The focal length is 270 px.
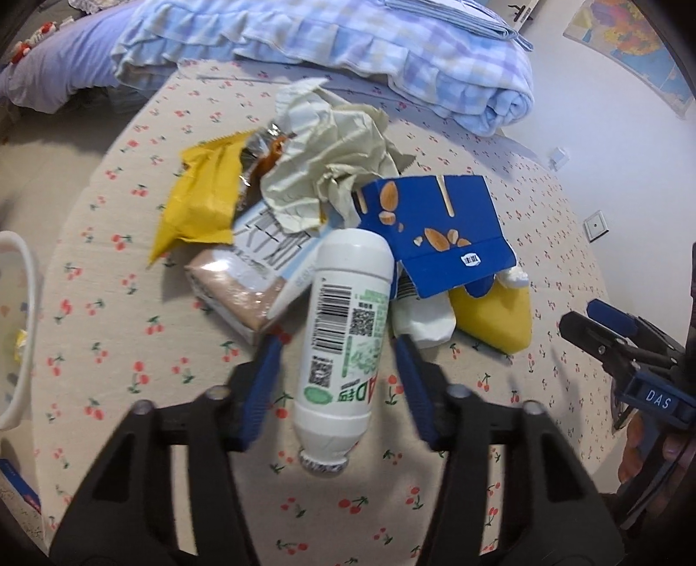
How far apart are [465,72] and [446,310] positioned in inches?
12.24

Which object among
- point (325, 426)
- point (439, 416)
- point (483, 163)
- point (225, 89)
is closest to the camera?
point (439, 416)

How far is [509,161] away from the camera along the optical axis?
0.373 m

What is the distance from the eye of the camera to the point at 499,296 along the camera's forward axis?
171mm

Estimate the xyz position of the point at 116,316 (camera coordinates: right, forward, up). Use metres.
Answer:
(-0.133, 0.119, -0.025)

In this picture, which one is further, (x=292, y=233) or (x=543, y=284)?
(x=543, y=284)

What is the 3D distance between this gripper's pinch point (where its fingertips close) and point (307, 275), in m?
0.038

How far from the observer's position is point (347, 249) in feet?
0.384

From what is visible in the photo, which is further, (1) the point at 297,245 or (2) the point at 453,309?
(2) the point at 453,309

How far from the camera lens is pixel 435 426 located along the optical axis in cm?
6.6

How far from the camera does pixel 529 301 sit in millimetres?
183

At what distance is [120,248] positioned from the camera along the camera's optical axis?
0.447 feet

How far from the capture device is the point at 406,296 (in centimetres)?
15.0

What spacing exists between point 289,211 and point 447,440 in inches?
4.92

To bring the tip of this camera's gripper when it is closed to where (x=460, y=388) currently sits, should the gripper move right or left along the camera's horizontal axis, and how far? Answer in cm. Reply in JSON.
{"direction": "right", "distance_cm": 4.1}

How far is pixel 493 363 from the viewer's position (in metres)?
0.183

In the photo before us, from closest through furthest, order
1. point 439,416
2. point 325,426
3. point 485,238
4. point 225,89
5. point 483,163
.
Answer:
point 439,416, point 325,426, point 485,238, point 225,89, point 483,163

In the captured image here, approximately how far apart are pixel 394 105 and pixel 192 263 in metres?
0.340

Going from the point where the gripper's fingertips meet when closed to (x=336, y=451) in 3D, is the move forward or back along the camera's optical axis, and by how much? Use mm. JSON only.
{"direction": "back", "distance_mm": 26}

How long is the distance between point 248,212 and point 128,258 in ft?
0.303

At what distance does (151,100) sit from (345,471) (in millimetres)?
391

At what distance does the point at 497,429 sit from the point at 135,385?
169mm

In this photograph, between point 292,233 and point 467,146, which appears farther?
point 467,146

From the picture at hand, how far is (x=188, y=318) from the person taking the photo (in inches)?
5.34

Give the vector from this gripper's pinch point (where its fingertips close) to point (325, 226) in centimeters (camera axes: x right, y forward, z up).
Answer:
(-0.7, 2.0, 6.2)

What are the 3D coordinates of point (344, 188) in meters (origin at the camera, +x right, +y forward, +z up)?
(0.004, 0.138, 0.046)

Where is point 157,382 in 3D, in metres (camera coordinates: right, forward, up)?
(-0.099, 0.114, -0.059)
